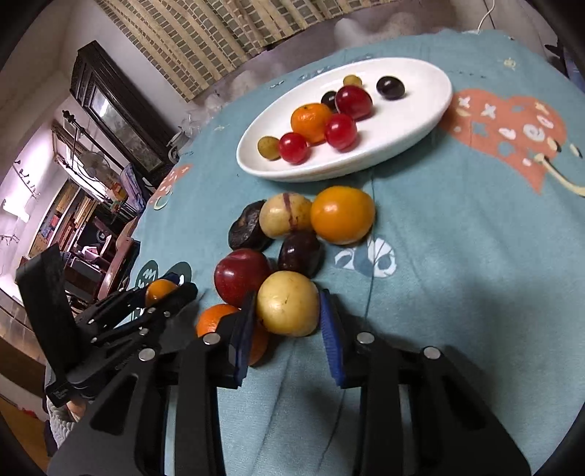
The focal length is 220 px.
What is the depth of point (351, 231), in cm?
12.5
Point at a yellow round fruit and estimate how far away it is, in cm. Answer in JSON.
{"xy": [287, 304], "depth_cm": 11.0}
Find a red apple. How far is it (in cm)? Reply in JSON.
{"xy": [243, 276], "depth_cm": 13.3}
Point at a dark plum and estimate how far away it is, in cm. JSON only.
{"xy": [300, 253], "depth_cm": 13.5}
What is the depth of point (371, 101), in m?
0.185
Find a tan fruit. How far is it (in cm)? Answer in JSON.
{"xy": [285, 214], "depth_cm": 14.2}
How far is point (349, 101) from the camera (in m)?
0.185
